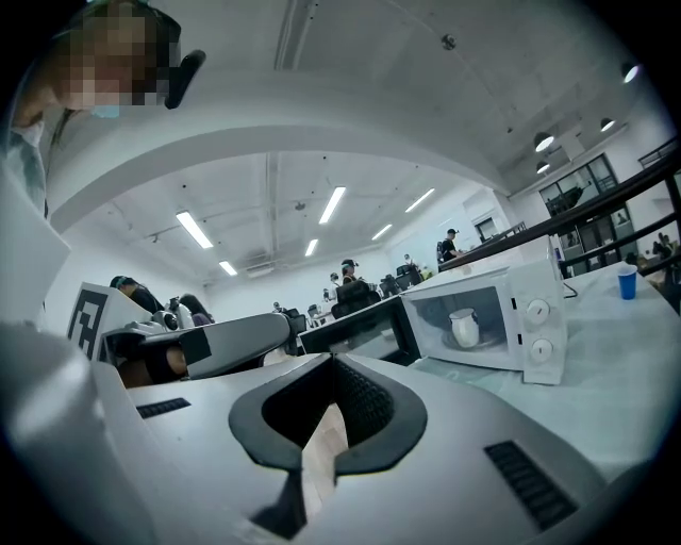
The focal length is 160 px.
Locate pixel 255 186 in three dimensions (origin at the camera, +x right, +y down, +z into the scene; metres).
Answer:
(-1.514, -1.559, 2.538)

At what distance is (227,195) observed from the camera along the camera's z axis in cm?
241.5

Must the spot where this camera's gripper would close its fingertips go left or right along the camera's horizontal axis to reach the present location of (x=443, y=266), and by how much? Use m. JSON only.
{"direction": "right", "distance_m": 0.790}

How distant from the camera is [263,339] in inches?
3.78

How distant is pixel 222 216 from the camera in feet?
9.401

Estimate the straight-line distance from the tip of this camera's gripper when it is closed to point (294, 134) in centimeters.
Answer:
127.6

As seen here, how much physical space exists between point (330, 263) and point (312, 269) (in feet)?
2.325

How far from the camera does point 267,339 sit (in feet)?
0.320

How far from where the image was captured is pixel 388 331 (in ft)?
1.633

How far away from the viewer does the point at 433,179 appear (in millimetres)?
4075

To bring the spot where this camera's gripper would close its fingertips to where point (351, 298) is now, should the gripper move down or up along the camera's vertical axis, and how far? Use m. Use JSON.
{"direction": "down", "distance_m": 0.187}

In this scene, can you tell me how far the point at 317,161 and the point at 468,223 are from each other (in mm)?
4435

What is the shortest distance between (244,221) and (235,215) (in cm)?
33.0

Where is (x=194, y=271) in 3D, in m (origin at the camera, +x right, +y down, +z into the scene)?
(-4.635, -0.016, 4.126)

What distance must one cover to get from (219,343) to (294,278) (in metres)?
5.687

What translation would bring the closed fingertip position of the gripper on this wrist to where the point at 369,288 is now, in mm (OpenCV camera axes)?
(305, 109, 1441)

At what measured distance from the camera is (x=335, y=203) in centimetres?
307.5

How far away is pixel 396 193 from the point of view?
15.219ft

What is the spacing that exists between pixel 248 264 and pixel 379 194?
189.22 inches

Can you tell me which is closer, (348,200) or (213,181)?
(213,181)

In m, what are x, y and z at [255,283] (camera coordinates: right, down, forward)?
(-2.903, 0.392, 5.244)

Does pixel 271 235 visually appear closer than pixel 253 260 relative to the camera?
Yes

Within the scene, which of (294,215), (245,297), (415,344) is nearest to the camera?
(415,344)

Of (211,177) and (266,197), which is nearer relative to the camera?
(211,177)

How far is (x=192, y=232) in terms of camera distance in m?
2.017

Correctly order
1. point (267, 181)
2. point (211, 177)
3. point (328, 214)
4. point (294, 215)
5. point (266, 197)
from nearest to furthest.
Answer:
point (211, 177) → point (267, 181) → point (266, 197) → point (328, 214) → point (294, 215)

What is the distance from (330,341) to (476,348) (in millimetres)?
415
